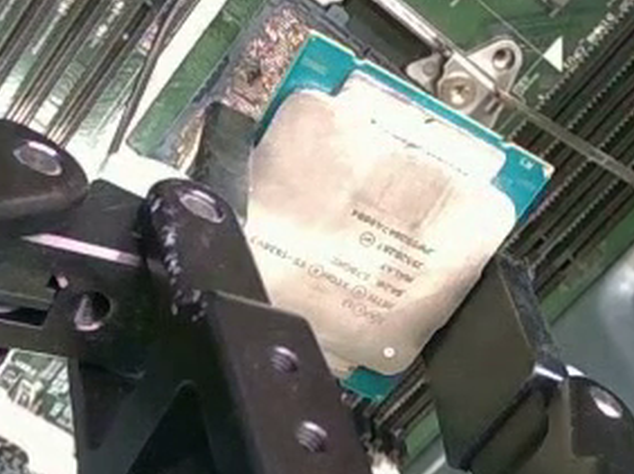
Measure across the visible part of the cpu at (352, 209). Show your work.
Actual span: about 4.3 cm
Endpoints: (255, 143), (471, 289)
Apparent span = sqrt((471 - 255)^2 + (289 - 143)^2) = 261 px
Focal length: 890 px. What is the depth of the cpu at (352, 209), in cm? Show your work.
Depth = focal length * actual span / apparent span = 890 * 4.3 / 261 = 14.7 cm
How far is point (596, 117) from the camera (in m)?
0.222
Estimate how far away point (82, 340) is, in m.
0.113
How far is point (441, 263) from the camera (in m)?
0.147
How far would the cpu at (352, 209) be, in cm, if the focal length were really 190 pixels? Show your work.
Depth = focal length * actual span / apparent span = 190 * 4.3 / 261 = 3.1 cm
